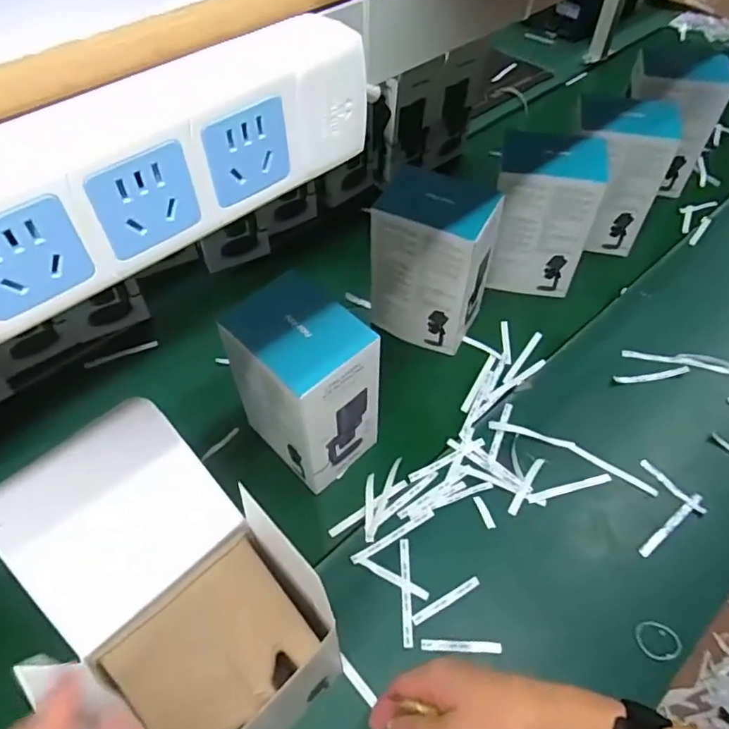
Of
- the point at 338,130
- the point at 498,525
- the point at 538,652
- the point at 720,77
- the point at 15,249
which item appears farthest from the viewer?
the point at 720,77

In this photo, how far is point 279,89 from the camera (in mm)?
195

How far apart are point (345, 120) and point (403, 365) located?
628 millimetres

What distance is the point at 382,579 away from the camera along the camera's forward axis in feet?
2.156

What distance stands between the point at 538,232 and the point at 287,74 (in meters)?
0.734

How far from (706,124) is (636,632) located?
85.2 cm

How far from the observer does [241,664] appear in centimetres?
41.8

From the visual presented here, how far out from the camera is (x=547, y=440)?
768 millimetres

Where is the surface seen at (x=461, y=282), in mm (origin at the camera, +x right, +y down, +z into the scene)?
(130, -110, 741)

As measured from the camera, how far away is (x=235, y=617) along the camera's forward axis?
1.418 ft

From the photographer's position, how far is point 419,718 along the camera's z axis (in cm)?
43.0

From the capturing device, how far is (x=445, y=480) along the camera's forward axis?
730 mm

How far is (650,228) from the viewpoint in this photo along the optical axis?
1034 mm

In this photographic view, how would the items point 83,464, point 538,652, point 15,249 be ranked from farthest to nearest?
point 538,652 → point 83,464 → point 15,249

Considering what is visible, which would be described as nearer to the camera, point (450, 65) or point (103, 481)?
point (103, 481)

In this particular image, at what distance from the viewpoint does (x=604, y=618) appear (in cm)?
63.4

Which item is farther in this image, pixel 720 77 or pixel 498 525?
pixel 720 77

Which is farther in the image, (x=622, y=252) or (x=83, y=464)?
(x=622, y=252)

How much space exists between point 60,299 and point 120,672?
0.343 m

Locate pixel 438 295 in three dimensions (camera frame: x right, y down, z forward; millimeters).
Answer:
(104, -98, 779)

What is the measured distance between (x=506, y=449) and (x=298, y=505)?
0.954ft

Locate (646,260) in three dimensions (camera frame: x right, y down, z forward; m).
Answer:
(0.527, -0.195, 1.037)

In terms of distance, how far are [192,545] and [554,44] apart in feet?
5.367
